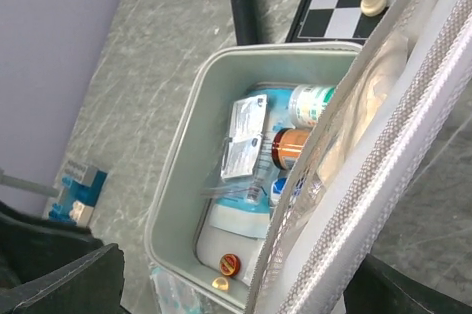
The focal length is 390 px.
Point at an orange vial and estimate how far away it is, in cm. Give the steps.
Position in the image: (288, 143)
Edges: (277, 166), (294, 129)
Apparent span = sqrt((294 - 277)^2 + (166 - 129)^2) = 41 px
Actual span ≈ 4.2 cm
Distance from the camera = focal length * actual span / apparent span = 390 * 4.2 / 41 = 40.0 cm
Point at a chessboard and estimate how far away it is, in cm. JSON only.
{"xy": [328, 15], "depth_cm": 44.0}
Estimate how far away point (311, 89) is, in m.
0.396
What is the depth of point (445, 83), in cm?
8.6
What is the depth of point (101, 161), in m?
0.699
